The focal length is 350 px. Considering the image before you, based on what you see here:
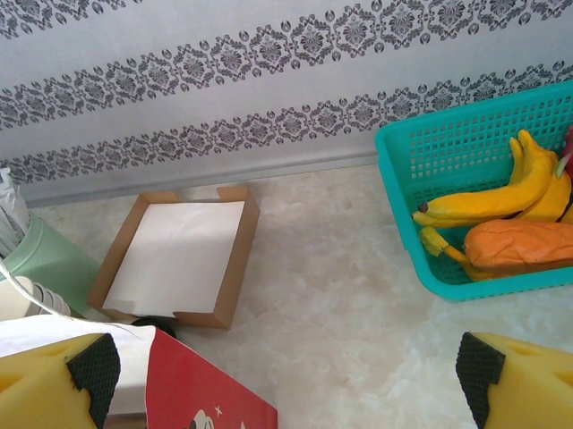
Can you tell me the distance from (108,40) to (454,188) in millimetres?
548

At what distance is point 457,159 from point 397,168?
90 millimetres

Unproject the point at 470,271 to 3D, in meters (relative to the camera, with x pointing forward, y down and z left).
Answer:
(0.410, 0.062, -0.215)

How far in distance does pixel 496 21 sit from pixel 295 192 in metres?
0.36

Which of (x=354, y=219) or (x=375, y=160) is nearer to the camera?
(x=354, y=219)

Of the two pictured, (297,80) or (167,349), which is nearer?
(167,349)

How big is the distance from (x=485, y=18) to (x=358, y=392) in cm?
48.4

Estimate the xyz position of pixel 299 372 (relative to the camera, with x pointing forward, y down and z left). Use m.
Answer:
(0.421, 0.185, -0.015)

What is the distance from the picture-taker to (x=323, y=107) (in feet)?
1.85

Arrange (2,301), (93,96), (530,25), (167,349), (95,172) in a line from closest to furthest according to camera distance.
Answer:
(167,349), (2,301), (530,25), (93,96), (95,172)

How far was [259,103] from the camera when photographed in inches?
22.31

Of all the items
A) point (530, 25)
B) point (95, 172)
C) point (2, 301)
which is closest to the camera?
point (2, 301)

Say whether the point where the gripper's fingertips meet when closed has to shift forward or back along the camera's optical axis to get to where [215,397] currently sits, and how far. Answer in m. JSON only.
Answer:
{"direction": "forward", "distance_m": 0.158}

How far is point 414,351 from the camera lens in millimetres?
403

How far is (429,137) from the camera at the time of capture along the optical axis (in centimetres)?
49.0

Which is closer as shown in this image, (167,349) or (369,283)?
(167,349)

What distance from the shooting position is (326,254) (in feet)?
1.68

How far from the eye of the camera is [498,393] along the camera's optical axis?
0.08m

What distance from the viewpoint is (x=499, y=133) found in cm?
48.6

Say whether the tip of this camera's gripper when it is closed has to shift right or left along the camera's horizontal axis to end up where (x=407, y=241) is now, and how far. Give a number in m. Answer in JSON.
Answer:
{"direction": "right", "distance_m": 0.127}

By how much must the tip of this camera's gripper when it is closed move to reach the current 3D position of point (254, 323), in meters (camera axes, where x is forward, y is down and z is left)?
(0.380, 0.106, 0.044)

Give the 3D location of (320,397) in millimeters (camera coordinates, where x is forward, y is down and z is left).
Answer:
(399, 204, -39)

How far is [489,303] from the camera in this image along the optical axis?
0.41 m

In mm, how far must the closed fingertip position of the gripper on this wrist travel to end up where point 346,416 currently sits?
346

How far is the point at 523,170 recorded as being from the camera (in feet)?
1.48

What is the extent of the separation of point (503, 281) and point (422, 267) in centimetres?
7.2

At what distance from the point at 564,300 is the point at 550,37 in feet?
1.10
